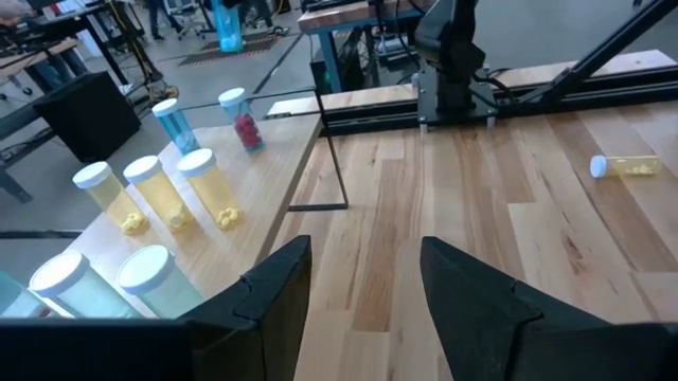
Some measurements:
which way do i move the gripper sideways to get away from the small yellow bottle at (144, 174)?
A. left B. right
B.
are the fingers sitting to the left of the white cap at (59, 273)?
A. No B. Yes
A.
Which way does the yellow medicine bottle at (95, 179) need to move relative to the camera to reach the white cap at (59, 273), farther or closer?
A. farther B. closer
B.
